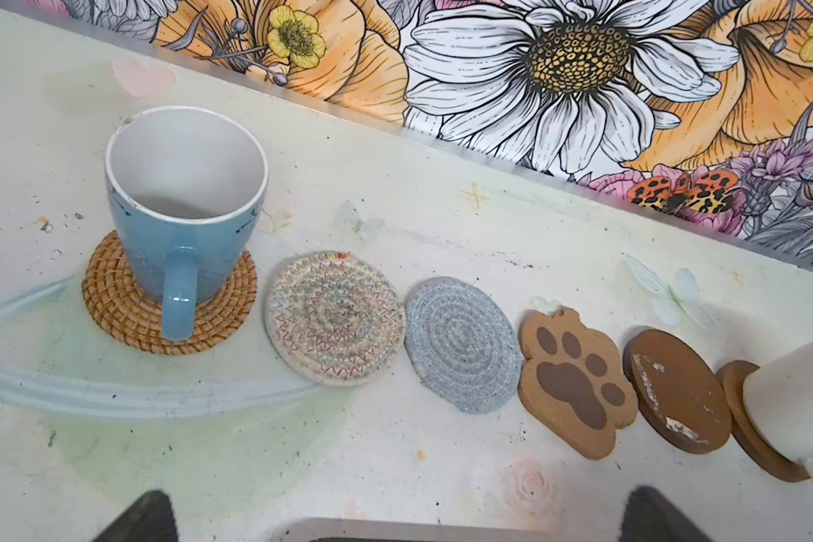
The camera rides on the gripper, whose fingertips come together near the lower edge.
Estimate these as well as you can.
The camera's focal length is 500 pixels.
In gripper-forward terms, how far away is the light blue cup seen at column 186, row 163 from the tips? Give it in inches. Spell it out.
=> Nine inches
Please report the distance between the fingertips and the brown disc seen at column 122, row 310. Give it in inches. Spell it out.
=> Eleven inches
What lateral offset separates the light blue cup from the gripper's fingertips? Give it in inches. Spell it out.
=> Left five inches
